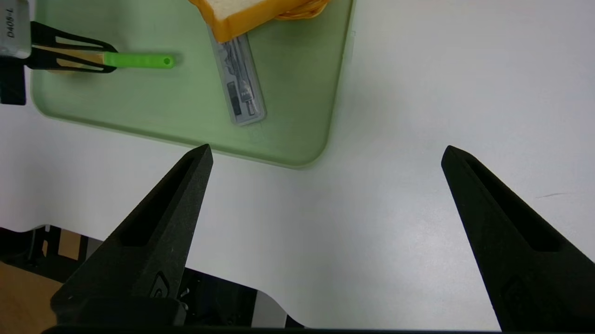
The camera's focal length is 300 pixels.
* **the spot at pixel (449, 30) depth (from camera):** 27 cm
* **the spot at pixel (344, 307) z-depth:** 31 cm
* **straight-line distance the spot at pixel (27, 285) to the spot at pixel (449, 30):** 195 cm
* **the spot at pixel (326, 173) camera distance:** 30 cm
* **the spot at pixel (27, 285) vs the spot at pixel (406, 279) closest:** the spot at pixel (406, 279)
